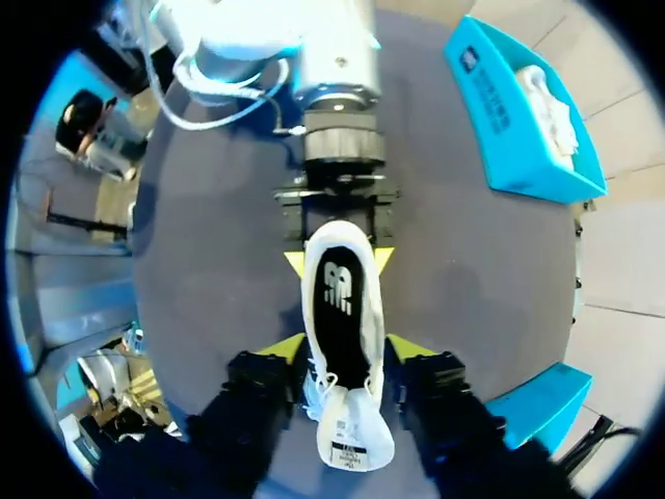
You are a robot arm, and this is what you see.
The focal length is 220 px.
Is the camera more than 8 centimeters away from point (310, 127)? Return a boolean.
true

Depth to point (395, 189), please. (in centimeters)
22.3 centimeters

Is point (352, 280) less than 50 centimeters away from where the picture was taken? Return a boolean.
true

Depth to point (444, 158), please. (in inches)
11.7 inches

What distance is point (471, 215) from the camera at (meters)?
0.298 meters

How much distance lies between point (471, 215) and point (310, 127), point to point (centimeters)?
26.6 centimeters

